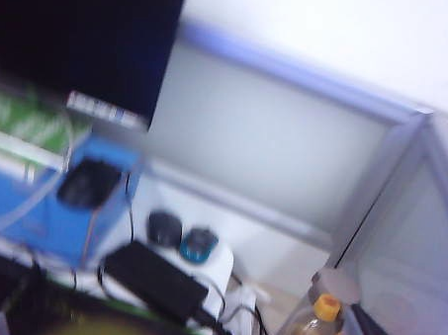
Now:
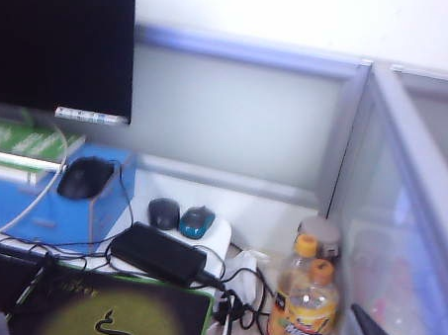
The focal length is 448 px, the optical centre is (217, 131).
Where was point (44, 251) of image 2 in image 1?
[30, 261]
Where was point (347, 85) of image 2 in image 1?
[396, 130]
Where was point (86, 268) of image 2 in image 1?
[76, 288]
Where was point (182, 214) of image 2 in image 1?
[184, 235]
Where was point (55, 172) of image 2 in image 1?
[57, 170]
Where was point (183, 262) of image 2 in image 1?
[183, 295]
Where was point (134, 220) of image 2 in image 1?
[133, 235]
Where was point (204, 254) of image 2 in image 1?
[206, 288]
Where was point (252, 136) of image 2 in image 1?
[277, 164]
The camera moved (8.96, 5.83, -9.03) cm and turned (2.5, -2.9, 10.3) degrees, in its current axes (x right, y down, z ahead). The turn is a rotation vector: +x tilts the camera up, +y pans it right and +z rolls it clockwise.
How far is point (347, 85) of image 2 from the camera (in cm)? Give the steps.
Match in image 1: (396, 130)
Lens distortion: small
Corrected for the turn = (396, 130) rotated by (-2.5, 2.9, -10.3) degrees = (421, 115)
Parallax in x = 421 - 347 = 74 px
Pixels from centre = 421 - 217 = 204 px
Depth = (focal length * move right - pixels from centre * move ahead) / parallax = (448 * 8.96 - 204 * (-9.03)) / 74 = (4014.08 - (-1842.12)) / 74 = 5856.2 / 74 = 79.1 cm
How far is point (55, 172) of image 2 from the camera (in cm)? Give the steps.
Match in image 1: (57, 170)
Lens distortion: small
Corrected for the turn = (57, 170) rotated by (-2.5, 2.9, -10.3) degrees = (92, 215)
Parallax in y = 215 - 172 = 43 px
Pixels from centre = 215 - 131 = 84 px
Depth = (focal length * move down - pixels from centre * move ahead) / parallax = (448 * 5.83 - 84 * (-9.03)) / 43 = (2611.84 - (-758.52)) / 43 = 3370.36 / 43 = 78.4 cm
